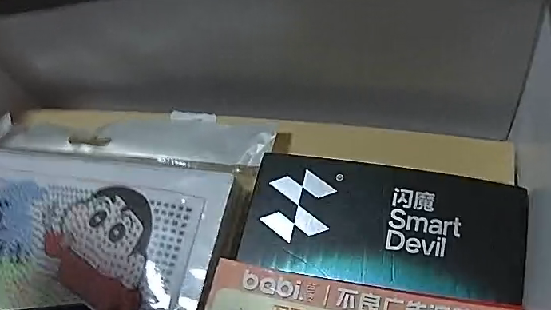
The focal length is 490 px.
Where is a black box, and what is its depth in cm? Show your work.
Pixel: (336, 220)
Endpoints: (378, 285), (396, 167)
Apparent span = sqrt((396 - 378)^2 + (285 - 167)^2) = 119 px
True span ≈ 4.3 cm
Distance = focal length * true span / apparent span = 490 * 4.3 / 119 = 17.7 cm
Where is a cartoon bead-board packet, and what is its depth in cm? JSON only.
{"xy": [123, 238], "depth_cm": 18.5}
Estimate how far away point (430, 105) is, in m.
0.20
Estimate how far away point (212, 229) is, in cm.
18.2
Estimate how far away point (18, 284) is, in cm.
18.7
